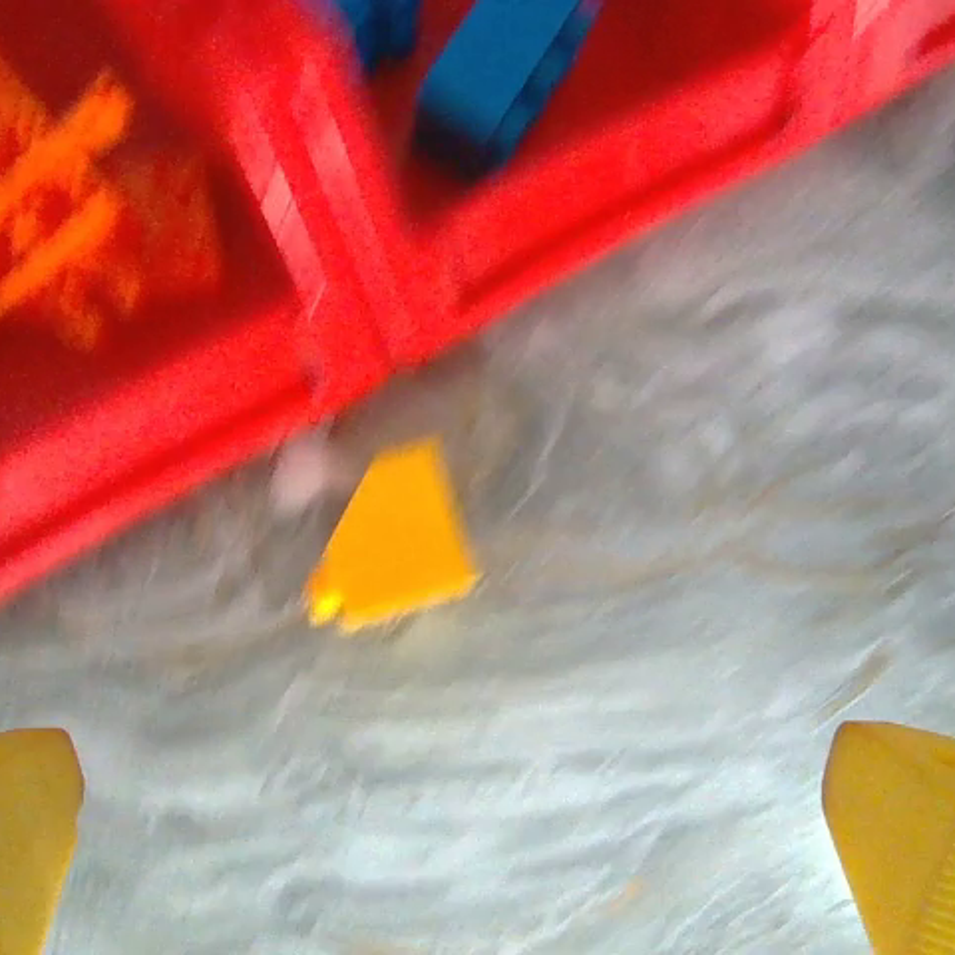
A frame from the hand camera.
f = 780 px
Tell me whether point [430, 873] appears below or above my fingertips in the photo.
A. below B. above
A

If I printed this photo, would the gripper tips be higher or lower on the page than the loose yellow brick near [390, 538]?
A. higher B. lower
B

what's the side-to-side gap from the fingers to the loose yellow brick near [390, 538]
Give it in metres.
left: 0.012m

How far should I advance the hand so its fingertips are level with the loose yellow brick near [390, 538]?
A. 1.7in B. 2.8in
B

